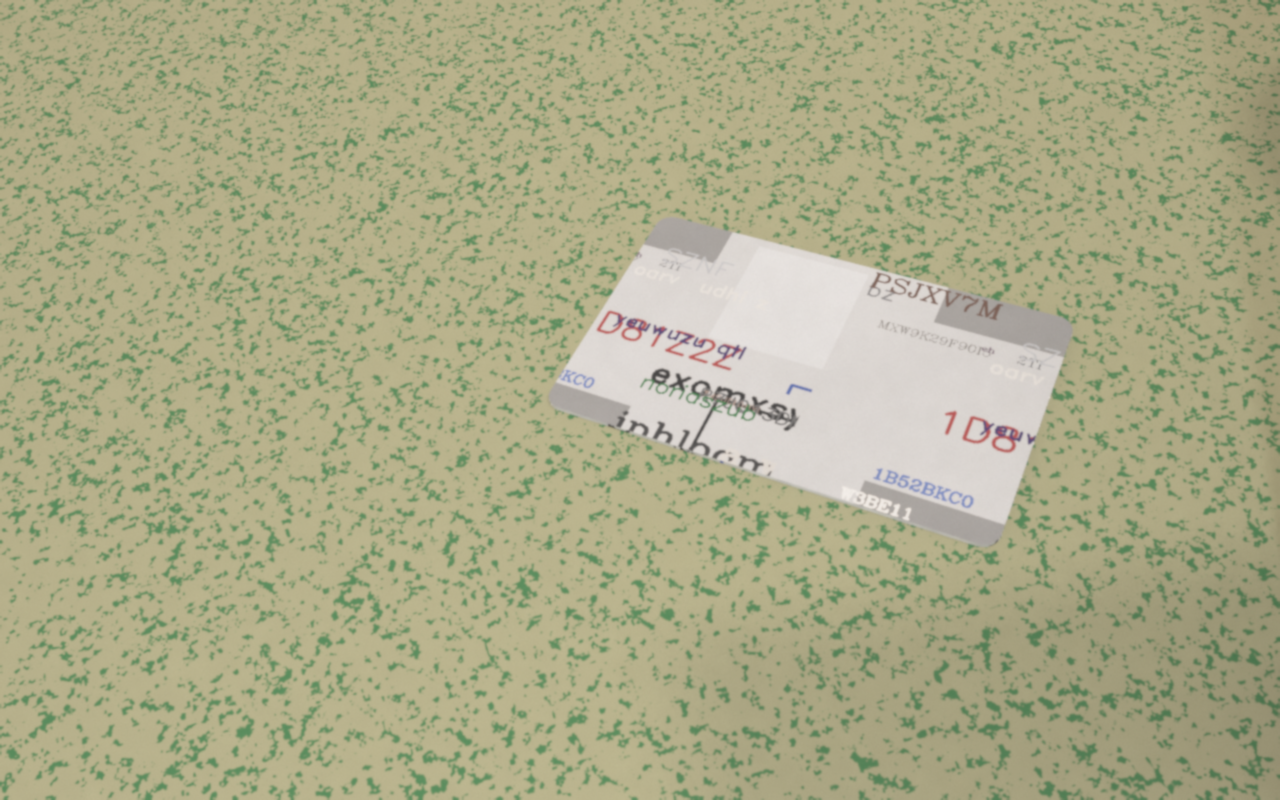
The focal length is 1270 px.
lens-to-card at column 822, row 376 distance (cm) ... 23.7
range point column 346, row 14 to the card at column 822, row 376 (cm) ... 17.0
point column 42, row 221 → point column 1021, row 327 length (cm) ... 21.4
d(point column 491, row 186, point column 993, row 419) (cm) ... 12.0
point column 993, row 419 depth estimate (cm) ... 22.7
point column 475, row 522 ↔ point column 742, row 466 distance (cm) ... 4.8
